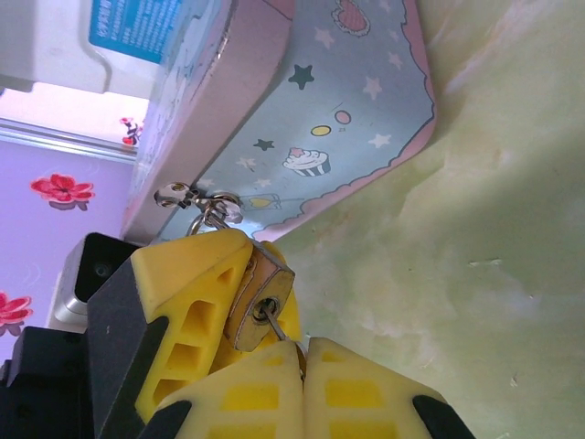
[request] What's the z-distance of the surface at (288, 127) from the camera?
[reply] 4.7 inches.
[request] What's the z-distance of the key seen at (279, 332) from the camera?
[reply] 4.5 inches.
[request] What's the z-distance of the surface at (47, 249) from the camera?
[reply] 28.3 inches.
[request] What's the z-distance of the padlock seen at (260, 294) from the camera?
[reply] 4.3 inches.
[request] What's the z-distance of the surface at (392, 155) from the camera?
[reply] 5.4 inches.
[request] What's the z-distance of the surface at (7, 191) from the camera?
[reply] 28.5 inches.
